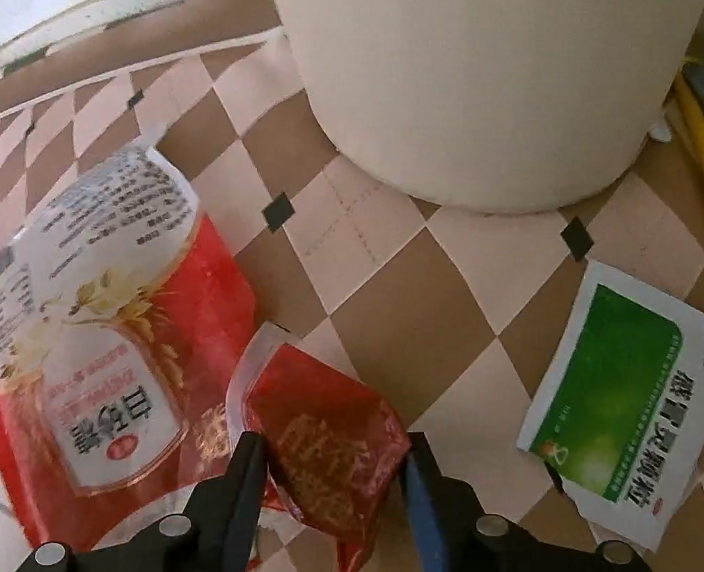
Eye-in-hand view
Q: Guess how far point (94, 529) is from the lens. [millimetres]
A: Roughly 134 millimetres
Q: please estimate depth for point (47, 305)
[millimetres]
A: Roughly 162 millimetres
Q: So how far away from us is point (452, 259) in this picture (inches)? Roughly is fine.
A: Roughly 6 inches
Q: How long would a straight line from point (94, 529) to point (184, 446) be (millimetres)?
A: Roughly 61 millimetres
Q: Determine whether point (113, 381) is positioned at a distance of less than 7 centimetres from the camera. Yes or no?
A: No
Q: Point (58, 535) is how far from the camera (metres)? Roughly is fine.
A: Roughly 0.13 metres
